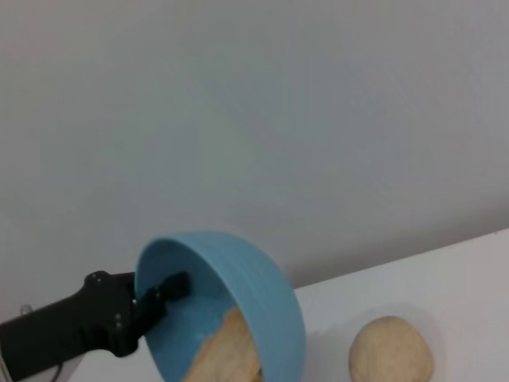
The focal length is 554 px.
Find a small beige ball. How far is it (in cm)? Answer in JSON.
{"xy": [390, 356], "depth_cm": 38.2}
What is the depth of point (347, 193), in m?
0.536
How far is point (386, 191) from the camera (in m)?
0.518
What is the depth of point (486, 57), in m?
0.418
